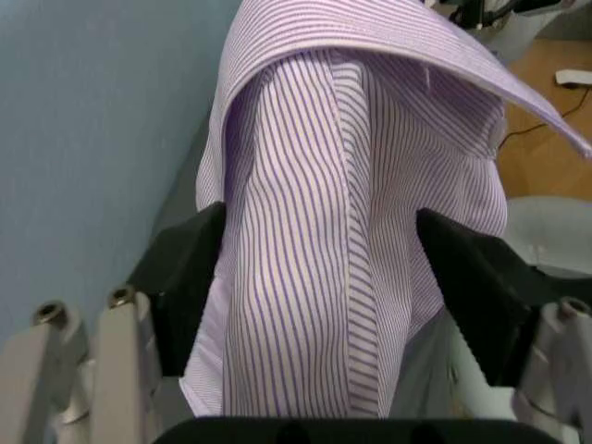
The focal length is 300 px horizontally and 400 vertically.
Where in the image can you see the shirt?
(314, 139)

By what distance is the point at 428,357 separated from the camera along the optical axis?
1.445ft

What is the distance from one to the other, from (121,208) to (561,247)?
914 millimetres

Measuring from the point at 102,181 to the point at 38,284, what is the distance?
0.495ft

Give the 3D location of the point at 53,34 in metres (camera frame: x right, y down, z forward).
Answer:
(-0.348, -0.204, 0.429)

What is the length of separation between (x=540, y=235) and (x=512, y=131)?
55.6cm

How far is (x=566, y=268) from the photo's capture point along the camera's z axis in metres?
0.633

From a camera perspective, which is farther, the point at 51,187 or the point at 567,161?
the point at 567,161

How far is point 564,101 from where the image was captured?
1.111m

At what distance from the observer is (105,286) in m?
0.534

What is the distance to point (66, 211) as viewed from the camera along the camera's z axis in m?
0.460

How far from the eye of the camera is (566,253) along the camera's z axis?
64.5 cm

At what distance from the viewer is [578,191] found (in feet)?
3.161

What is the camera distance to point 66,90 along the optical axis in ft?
1.475

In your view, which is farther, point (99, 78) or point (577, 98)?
point (577, 98)

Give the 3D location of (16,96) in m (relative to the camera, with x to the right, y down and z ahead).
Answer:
(-0.367, -0.125, 0.393)

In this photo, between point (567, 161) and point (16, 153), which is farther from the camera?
point (567, 161)

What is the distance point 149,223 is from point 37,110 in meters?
0.243
